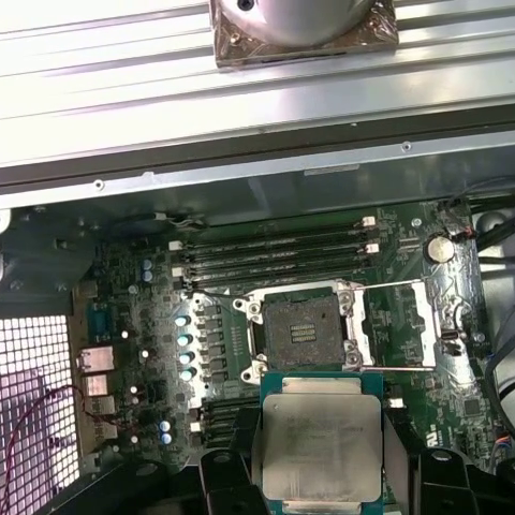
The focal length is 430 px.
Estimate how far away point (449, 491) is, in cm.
9.6
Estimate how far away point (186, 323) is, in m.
0.326
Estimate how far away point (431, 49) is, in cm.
36.6
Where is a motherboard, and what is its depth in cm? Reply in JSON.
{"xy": [197, 308], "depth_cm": 33.2}
